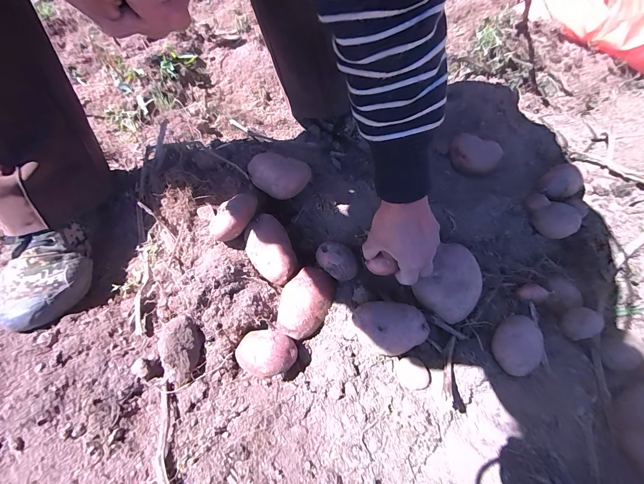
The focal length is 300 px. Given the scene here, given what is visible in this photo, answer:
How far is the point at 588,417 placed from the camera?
339mm

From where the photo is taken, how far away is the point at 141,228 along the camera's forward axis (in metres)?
0.451

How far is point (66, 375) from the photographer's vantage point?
314 mm

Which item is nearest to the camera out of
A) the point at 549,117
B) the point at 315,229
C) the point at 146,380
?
the point at 146,380

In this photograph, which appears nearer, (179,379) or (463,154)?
(179,379)

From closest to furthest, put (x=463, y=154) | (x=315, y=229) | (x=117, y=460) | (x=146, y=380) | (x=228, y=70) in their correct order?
(x=117, y=460), (x=146, y=380), (x=315, y=229), (x=463, y=154), (x=228, y=70)

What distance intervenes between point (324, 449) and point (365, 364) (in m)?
0.094

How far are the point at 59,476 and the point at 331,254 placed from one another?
1.150 ft

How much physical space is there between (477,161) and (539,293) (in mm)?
213

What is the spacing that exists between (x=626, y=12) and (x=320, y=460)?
0.966 meters

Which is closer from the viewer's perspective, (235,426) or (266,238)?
(235,426)

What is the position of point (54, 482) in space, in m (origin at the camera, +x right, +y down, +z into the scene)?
(-0.254, 0.228, 0.288)

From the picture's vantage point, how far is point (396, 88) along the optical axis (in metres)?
0.233

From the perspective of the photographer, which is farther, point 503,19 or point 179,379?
point 503,19

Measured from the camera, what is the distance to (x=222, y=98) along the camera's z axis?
65.9 cm

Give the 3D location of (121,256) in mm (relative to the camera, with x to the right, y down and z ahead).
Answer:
(-291, 22, 441)

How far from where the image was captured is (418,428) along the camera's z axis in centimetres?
30.4

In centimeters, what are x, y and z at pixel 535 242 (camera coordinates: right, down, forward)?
(30.7, 0.0, 43.5)

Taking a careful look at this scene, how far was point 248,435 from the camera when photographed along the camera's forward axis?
0.302 m

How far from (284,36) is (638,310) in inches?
23.24

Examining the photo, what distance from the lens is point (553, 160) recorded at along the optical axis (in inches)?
20.06

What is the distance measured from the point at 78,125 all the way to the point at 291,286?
0.338 m

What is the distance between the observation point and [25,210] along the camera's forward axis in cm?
35.6
